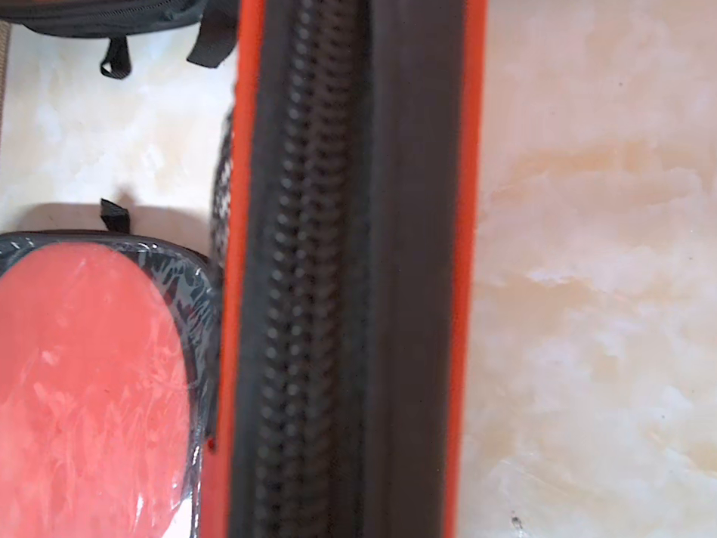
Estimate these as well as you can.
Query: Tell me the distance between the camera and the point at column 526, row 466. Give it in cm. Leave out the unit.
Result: 21.9
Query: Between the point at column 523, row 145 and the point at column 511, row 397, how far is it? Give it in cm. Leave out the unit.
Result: 9.9
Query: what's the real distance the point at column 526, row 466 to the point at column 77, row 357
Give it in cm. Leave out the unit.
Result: 21.4
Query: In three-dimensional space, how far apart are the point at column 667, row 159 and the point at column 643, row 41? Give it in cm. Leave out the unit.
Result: 4.5
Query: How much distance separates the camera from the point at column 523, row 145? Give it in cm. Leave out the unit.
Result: 22.3
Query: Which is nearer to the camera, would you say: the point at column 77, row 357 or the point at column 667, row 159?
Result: point at column 667, row 159
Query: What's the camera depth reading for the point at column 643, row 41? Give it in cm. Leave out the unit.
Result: 21.3
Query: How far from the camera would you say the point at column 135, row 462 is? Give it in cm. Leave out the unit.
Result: 23.3
